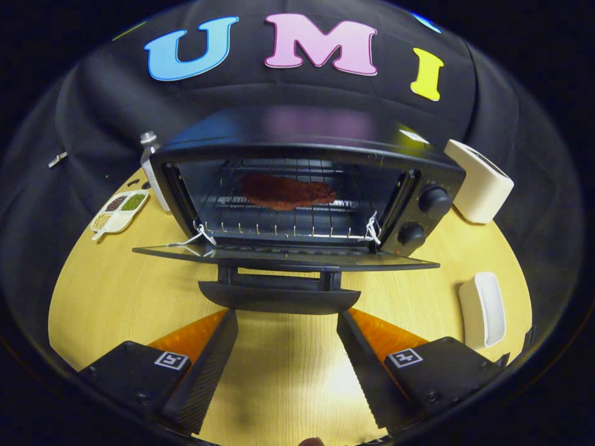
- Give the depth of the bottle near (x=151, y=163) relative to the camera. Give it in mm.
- about 159 millimetres
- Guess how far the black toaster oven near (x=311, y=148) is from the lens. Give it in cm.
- about 15.7 centimetres
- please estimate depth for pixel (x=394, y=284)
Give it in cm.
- about 25.0 centimetres
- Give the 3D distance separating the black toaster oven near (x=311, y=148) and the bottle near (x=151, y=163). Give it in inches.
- about 6.2 inches
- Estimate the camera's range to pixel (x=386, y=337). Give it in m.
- about 0.089 metres
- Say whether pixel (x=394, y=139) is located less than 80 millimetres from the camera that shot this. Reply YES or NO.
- NO
